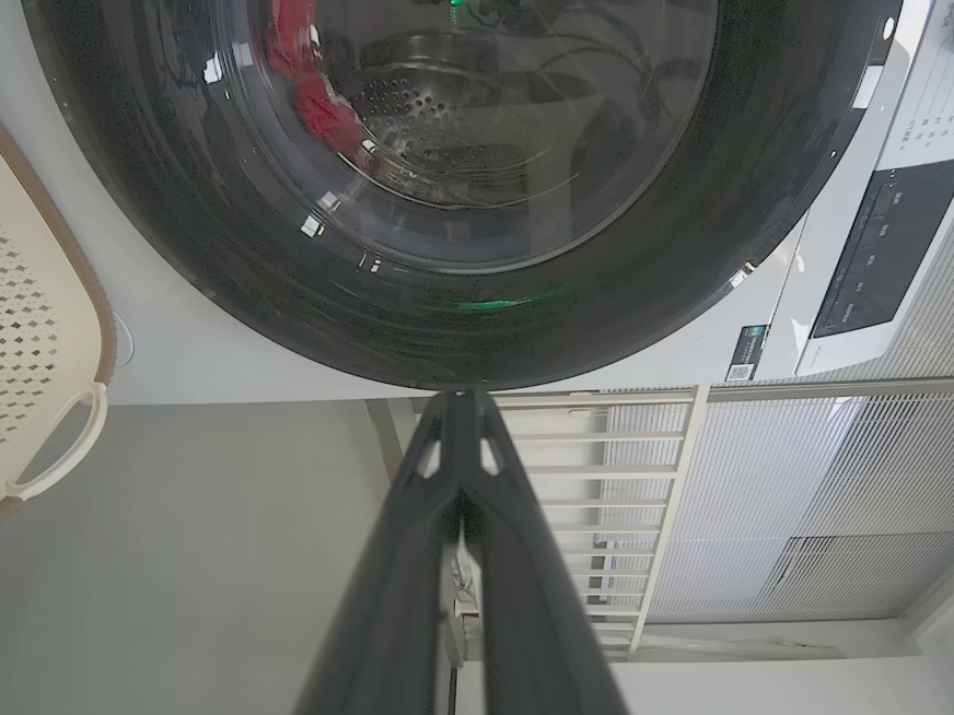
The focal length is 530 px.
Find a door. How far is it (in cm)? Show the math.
Position in the image: (175, 211)
Opposite edges: (90, 162), (837, 162)
Apparent size = 837 - 90 = 747 px
True size: about 48.5 cm
Distance from the camera = focal length * true size / apparent size = 530 * 48.5 / 747 = 34.4 cm
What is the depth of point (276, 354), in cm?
51.3
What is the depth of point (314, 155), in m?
0.43
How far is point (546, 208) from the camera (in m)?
0.42
